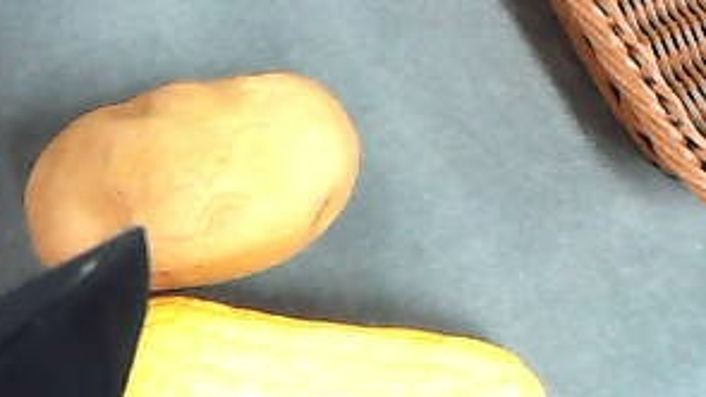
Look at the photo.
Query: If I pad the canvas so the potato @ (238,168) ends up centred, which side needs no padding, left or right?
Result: right
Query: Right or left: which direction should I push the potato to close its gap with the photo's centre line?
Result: right
